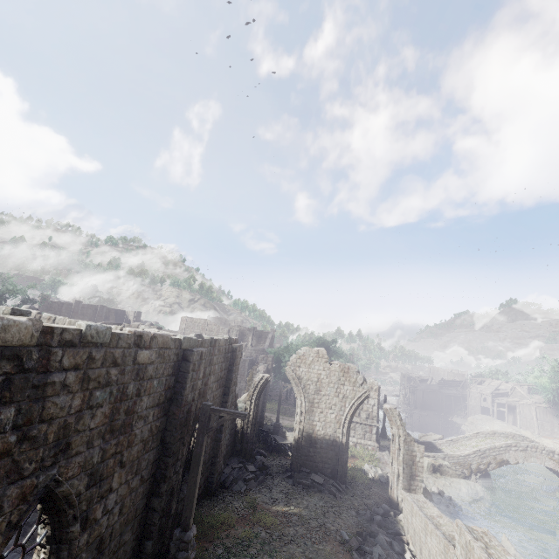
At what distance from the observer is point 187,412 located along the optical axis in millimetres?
9508

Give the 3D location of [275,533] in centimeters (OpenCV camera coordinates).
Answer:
(-15, 986, 1086)

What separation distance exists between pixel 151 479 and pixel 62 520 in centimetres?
330

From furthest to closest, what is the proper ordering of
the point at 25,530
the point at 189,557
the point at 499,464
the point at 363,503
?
the point at 499,464, the point at 363,503, the point at 25,530, the point at 189,557

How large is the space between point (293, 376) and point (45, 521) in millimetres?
14138

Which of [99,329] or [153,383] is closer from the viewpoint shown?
[99,329]

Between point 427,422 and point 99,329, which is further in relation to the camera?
point 427,422

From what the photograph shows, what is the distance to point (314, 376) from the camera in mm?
18234

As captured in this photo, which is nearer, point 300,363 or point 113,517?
point 113,517

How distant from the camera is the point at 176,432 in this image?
8875 millimetres

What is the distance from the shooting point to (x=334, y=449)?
17.1 m

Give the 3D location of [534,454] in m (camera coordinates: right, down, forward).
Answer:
(23.21, 15.91, 25.39)

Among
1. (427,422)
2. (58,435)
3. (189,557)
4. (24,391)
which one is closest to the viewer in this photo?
(24,391)

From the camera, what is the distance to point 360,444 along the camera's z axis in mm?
26000

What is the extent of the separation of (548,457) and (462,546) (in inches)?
1092

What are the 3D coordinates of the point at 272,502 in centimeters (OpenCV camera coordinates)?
(-35, 1065, 1334)

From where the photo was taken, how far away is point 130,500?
24.1 feet

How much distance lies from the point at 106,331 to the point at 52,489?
9.25 ft

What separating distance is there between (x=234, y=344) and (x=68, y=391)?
1001 cm

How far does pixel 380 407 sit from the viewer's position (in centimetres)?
6631

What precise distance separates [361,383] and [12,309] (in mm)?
17356

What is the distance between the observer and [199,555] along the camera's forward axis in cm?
921

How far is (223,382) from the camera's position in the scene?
553 inches
